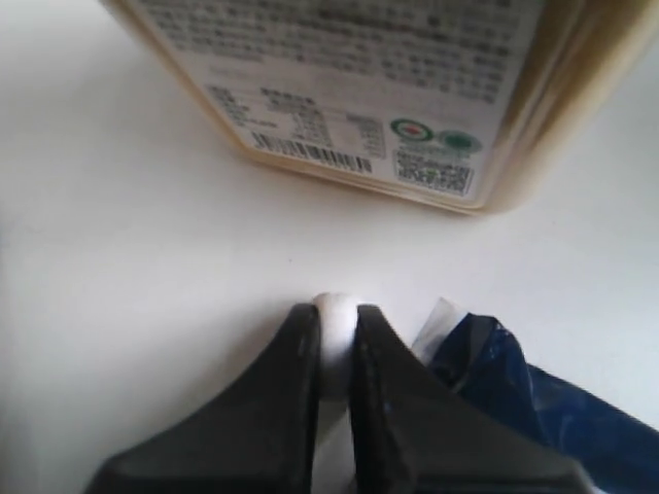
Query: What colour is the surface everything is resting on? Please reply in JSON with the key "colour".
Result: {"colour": "white"}
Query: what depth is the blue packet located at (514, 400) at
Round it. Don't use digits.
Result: Ten centimetres
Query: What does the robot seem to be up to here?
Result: It seems to be picking up or moving a small item on a white surface, near a printed container.
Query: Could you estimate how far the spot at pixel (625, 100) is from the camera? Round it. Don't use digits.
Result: Thirteen centimetres
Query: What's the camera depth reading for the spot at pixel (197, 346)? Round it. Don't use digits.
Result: Thirteen centimetres
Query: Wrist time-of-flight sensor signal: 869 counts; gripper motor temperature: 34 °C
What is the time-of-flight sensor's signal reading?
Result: 869 counts
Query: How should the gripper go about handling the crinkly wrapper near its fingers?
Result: Pinch it gently by an edge so it doesn't tear or slip.
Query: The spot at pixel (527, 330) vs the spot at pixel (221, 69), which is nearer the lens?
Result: The spot at pixel (221, 69)
